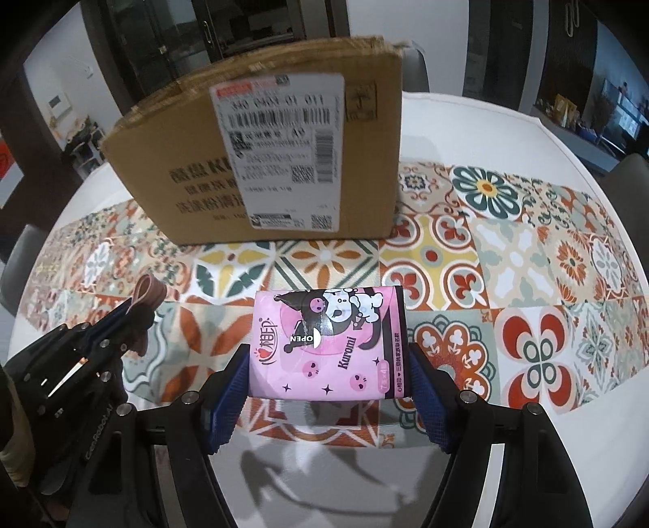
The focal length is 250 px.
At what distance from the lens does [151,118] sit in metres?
0.105

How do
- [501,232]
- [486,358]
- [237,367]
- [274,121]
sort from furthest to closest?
[501,232], [486,358], [274,121], [237,367]

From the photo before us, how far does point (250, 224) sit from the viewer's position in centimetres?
20.0

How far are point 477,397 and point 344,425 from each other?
100mm

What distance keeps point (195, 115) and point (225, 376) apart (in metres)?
0.142

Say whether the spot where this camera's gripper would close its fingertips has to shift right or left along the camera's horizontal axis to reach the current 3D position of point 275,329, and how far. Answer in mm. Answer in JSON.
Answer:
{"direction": "left", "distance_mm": 24}

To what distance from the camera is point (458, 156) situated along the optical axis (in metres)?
0.266

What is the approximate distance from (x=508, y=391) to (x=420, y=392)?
0.113 metres

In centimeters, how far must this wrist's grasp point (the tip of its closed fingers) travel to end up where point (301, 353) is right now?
3.2

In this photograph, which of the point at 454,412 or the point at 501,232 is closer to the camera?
the point at 454,412

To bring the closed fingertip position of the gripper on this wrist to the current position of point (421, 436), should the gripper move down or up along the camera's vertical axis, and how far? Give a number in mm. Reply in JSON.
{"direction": "down", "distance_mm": 65}

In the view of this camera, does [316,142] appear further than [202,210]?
No

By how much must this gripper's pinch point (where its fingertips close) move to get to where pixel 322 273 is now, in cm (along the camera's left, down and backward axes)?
(0.6, -4.1, -7.2)

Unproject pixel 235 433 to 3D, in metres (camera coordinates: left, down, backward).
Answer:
(0.066, 0.109, -0.145)

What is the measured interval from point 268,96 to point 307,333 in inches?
4.77

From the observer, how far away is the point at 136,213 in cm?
29.8

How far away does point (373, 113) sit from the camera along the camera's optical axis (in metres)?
0.110

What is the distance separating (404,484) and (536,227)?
0.274 metres

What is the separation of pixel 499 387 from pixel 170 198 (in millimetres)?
295

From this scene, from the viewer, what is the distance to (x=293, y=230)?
0.205 metres

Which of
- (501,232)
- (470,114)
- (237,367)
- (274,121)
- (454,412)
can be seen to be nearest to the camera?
(454,412)

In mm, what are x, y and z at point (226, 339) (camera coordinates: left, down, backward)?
(80, 47, -182)

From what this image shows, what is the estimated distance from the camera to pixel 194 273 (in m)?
0.219

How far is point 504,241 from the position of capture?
0.196 meters

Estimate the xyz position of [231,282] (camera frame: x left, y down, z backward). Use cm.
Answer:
(8.5, 0.3, -20.7)

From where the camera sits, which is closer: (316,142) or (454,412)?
(454,412)

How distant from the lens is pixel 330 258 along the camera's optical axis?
20.7cm
